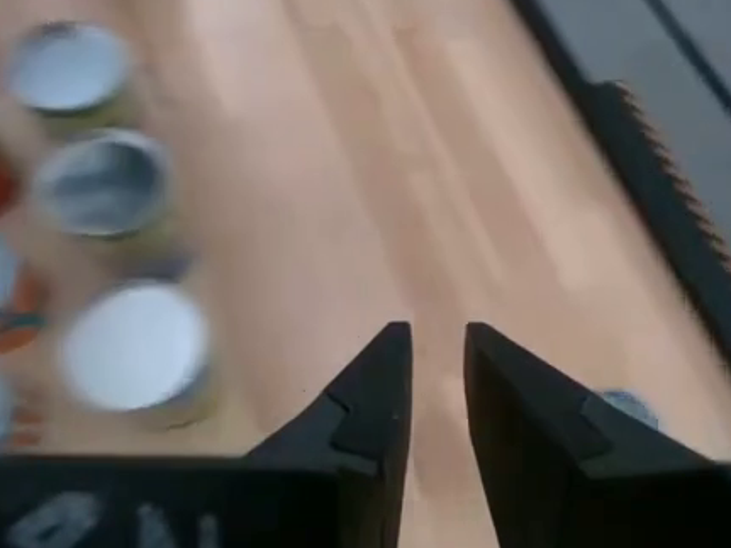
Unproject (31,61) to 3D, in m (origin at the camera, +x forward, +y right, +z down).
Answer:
(0.337, -0.204, -0.130)

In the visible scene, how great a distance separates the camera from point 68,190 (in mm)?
310

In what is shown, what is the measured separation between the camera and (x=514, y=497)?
3.03 inches

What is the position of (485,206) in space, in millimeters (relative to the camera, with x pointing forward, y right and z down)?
(502, 112, -63)

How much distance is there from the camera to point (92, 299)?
1.264 ft

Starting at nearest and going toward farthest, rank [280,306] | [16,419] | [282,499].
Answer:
[282,499]
[16,419]
[280,306]

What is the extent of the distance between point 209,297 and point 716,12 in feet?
7.552

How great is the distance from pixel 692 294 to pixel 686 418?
11.3cm

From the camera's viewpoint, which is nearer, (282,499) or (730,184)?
(282,499)

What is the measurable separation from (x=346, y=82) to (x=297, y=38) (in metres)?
0.072

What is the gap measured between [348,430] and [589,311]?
0.456m

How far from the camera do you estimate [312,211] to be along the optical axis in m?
0.481

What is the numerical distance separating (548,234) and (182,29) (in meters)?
0.408

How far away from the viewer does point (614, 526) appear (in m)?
0.050

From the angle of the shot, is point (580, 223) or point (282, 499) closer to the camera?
point (282, 499)

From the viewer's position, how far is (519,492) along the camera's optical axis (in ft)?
0.244

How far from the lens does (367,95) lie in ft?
1.753

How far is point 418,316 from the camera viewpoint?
0.456m

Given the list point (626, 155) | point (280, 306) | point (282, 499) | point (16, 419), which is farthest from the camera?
point (626, 155)

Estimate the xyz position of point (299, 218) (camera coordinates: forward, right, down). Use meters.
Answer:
(0.477, -0.057, -0.049)

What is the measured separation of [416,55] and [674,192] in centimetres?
29.3

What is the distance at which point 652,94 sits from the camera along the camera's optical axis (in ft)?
5.869

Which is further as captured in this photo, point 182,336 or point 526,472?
point 182,336
